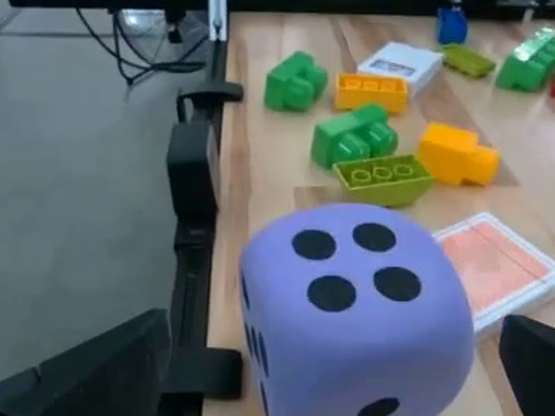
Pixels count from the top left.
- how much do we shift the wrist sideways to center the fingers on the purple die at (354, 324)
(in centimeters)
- Right by 0.9 cm.
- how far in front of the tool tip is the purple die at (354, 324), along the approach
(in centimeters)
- Roughly 4.2 cm.
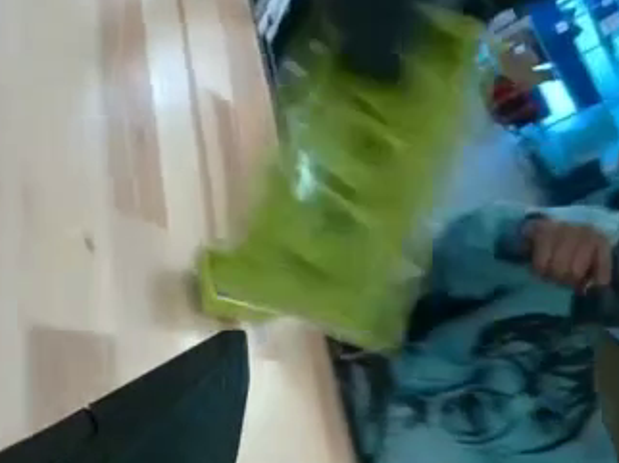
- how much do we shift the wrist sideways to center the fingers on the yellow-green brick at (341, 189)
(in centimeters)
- Left by 1.7 cm.
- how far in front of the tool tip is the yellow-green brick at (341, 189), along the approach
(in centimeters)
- Roughly 2.1 cm.
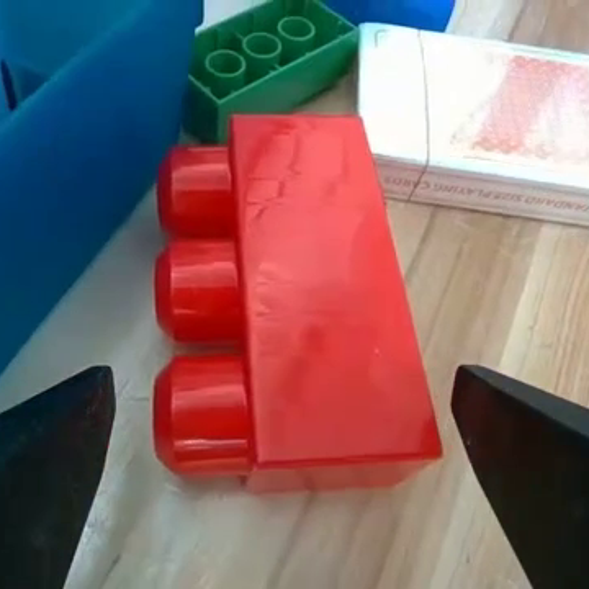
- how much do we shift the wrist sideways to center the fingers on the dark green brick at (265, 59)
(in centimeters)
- Left by 0.3 cm.
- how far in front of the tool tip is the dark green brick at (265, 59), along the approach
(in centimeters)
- Roughly 9.4 cm.
